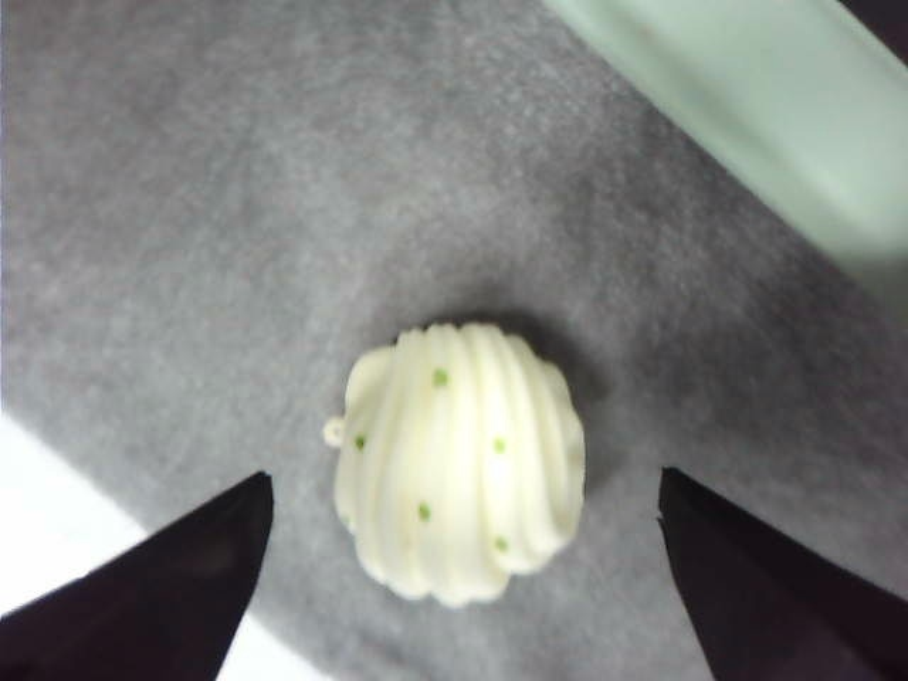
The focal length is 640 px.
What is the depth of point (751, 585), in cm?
8.9
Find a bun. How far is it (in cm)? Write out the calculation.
Location: (463, 475)
Edges: (436, 323), (479, 602)
Apparent size = √((479 − 436)² + (602 − 323)²) = 282 px
Physical size ≈ 5.6 cm
Depth = focal length × physical size ÷ apparent size = 640 × 5.6 ÷ 282 = 12.7 cm
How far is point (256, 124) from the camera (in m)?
0.141
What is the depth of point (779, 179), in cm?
9.2
